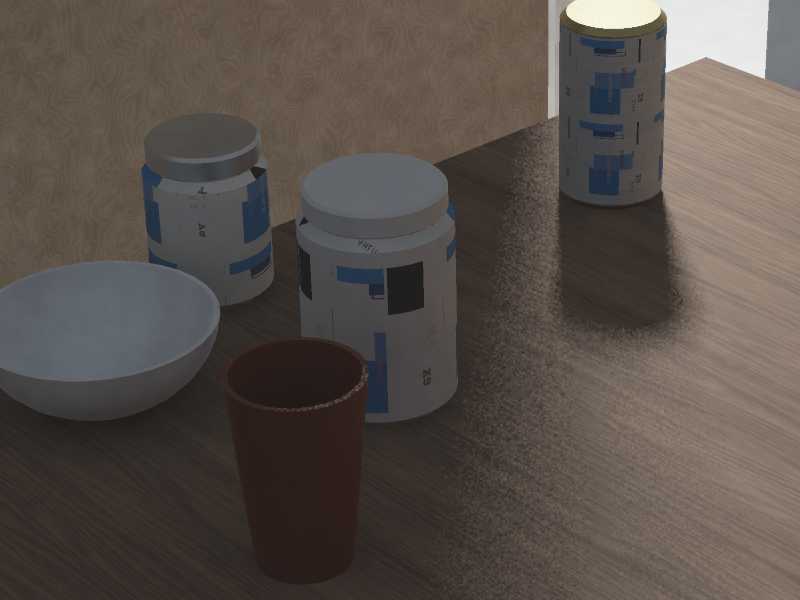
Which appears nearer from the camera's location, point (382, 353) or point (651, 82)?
point (382, 353)

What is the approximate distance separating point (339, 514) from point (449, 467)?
0.385 ft

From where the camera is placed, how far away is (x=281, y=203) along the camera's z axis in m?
1.696

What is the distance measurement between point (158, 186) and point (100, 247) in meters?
0.282

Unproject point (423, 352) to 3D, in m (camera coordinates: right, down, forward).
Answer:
(0.012, 0.028, 1.222)

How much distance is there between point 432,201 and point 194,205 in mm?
184

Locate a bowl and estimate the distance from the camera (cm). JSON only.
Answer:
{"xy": [103, 337], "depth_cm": 131.6}

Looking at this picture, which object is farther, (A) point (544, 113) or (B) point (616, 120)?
(A) point (544, 113)

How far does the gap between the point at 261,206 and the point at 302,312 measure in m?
0.127

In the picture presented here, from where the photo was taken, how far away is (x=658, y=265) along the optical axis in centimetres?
139.6

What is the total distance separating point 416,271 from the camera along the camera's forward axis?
119.7 centimetres

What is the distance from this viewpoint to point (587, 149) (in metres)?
1.444

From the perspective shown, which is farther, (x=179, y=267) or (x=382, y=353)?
(x=179, y=267)

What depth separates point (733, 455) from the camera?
3.962 feet

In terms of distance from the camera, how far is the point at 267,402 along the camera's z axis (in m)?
1.124

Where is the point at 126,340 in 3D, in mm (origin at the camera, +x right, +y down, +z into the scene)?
(-155, 23, 1314)

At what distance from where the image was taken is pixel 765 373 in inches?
50.40

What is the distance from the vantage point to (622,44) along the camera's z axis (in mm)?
1406
